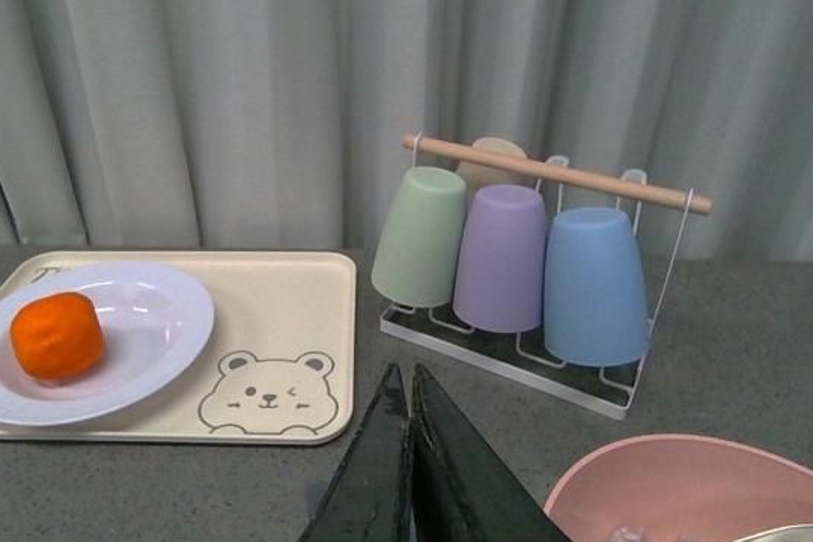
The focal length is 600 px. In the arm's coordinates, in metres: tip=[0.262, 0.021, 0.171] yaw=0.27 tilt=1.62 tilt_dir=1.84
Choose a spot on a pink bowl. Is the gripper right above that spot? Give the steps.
Pink bowl: pixel (702, 509)
Where the gripper would land: below the image
Gap right in the image ≈ 0.196 m
Gap up in the image ≈ 0.160 m
Image right, in the arm's axes = (cos(yaw), sin(yaw)) = (cos(0.27), sin(0.27)) = (0.964, 0.267)
Image up, in the arm's axes = (-sin(yaw), cos(yaw)) = (-0.267, 0.964)
Move = gap right × image right + gap up × image up = 0.196 × (0.964, 0.267) + 0.160 × (-0.267, 0.964) = (0.146, 0.207) m
Goal = tip + move = (0.262, 0.021) + (0.146, 0.207) = (0.408, 0.228) m
Length of the move = √(0.146² + 0.207²) = 0.253 m
Lined up (within 0.02 m)? 0.253 ≥ 0.02, so no
